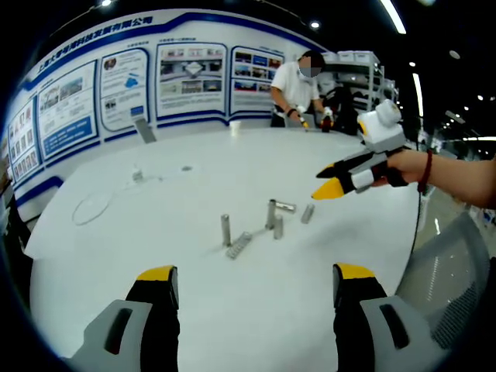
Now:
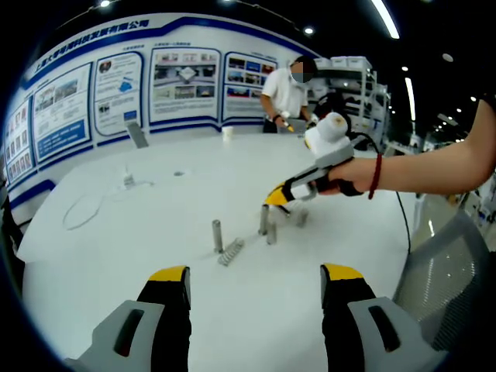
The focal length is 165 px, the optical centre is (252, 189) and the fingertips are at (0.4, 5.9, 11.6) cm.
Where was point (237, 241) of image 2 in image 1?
[244, 235]
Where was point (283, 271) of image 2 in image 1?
[289, 266]
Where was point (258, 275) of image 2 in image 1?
[264, 269]
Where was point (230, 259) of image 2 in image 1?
[238, 252]
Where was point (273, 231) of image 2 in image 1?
[280, 226]
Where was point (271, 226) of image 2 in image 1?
[278, 221]
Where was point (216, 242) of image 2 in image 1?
[224, 236]
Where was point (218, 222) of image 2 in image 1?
[227, 216]
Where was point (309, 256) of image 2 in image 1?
[315, 252]
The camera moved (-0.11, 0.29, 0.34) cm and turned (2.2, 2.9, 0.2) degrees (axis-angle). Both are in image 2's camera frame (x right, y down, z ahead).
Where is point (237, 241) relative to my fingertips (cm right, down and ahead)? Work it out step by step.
In image 1: (244, 235)
Lens distortion: small
Without the rotation = (244, 235) rotated by (-2.2, -2.9, -0.2) degrees = (236, 242)
Parallax in x = 236 − 237 = -1 px, too small to triangulate
Depth ≈ 25.5 cm
Right of the camera ≈ -2.4 cm
Down from the camera ≈ 8.3 cm
Offset = (right, down, depth) − fingertips = (-2.4, 8.3, 25.5) − (0.4, 5.9, 11.6) = (-2.8, 2.4, 13.9) cm
Between the fingers? no
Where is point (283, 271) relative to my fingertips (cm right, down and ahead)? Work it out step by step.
In image 1: (289, 266)
Lens distortion: small
Without the rotation = (289, 266) rotated by (-2.2, -2.9, -0.2) degrees = (281, 273)
Parallax in x = 281 − 283 = -2 px, too small to triangulate
Depth ≈ 21.2 cm
Right of the camera ≈ 4.4 cm
Down from the camera ≈ 11.7 cm
Offset = (right, down, depth) − fingertips = (4.4, 11.7, 21.2) − (0.4, 5.9, 11.6) = (4.0, 5.8, 9.6) cm
Between the fingers? no
